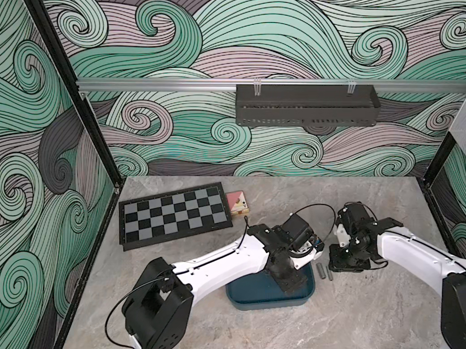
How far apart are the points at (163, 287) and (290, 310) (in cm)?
47.4
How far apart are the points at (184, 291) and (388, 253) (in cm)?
39.9
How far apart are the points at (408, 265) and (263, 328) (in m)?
0.443
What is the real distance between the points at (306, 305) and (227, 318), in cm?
22.4
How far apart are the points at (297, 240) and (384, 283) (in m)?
0.415
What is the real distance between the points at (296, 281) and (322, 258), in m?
0.120
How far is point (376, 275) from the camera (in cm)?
98.0
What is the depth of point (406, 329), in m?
0.878
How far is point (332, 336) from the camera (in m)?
0.867
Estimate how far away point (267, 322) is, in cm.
89.1
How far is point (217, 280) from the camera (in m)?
0.534
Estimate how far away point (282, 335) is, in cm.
86.8
